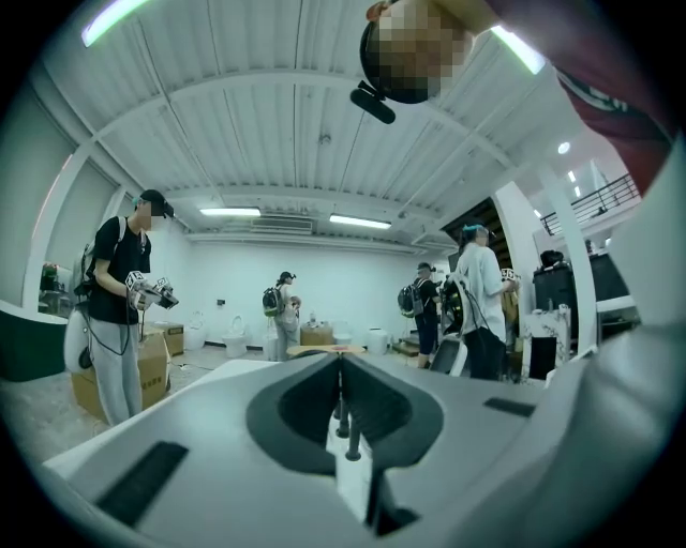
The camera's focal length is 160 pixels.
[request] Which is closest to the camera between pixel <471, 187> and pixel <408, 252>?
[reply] pixel <471, 187>
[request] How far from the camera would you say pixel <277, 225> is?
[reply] around 3.09 metres
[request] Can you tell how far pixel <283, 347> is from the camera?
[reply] around 2.57 metres
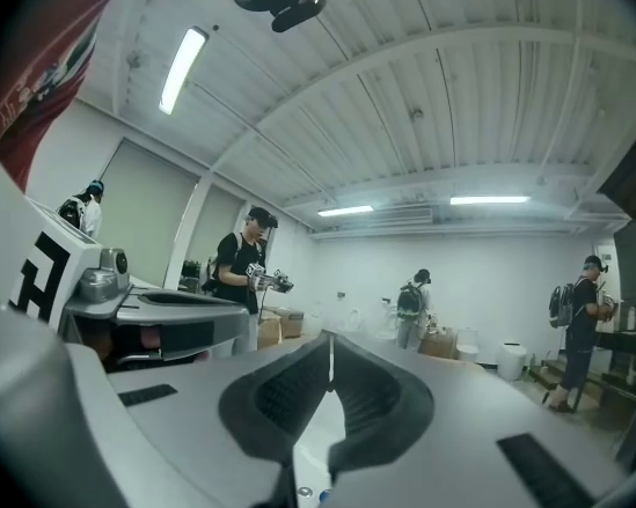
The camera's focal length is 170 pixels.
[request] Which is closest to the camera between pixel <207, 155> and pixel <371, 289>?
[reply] pixel <207, 155>
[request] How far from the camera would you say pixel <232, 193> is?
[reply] around 3.23 metres
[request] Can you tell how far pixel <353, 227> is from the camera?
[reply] around 4.02 metres
